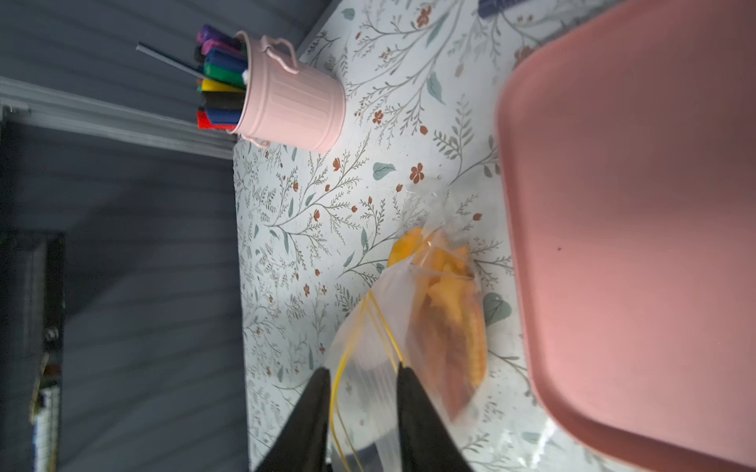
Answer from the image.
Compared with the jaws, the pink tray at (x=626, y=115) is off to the right.
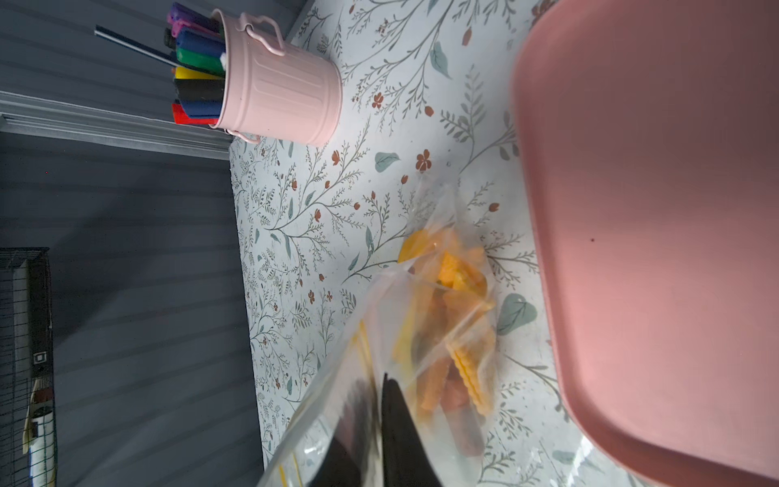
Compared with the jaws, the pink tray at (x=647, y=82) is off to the right.
